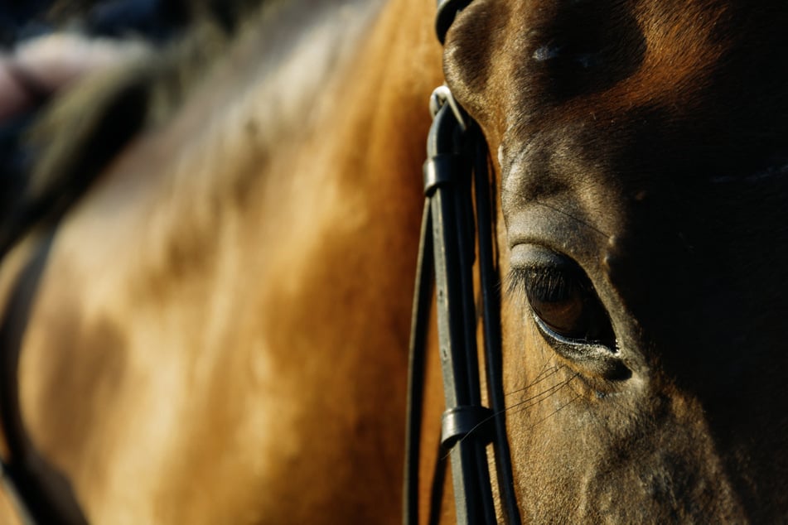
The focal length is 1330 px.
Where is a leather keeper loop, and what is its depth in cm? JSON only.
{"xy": [466, 425], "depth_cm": 55.2}
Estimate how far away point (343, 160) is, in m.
0.685
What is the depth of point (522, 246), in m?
0.490
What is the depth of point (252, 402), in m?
0.738
